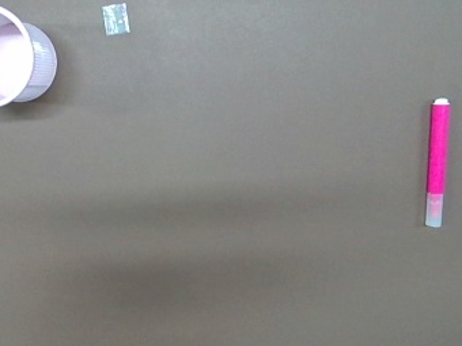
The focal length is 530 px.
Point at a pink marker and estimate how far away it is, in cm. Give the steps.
Position in the image: (440, 111)
Edges: (434, 227), (441, 98)
Span in the image = sqrt((441 - 434)**2 + (227 - 98)**2) = 129 px
Actual span ~ 13.3 cm
Depth = focal length * actual span / span in the image = 530 * 13.3 / 129 = 54.6 cm
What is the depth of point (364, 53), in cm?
51.7
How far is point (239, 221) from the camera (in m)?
0.557
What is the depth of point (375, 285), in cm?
56.3
